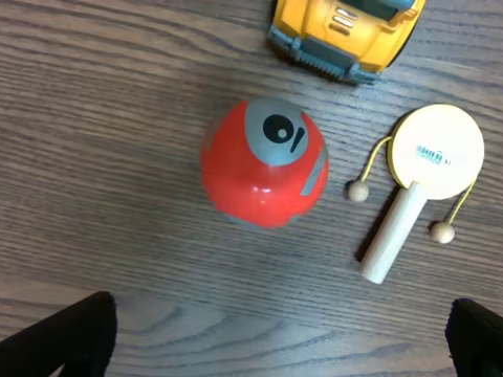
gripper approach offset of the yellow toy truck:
0.079 m.
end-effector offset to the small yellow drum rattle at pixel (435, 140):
Right by 0.079 m; up by 0.017 m; forward by 0.100 m.
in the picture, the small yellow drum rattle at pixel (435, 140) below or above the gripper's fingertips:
Above.
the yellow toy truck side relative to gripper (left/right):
Right.
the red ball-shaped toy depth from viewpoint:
0.128 m.
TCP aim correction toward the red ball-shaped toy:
Left by 0.006 m; up by 0.026 m.
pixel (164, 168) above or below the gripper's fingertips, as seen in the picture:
Above.
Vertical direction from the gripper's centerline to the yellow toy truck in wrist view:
Up.
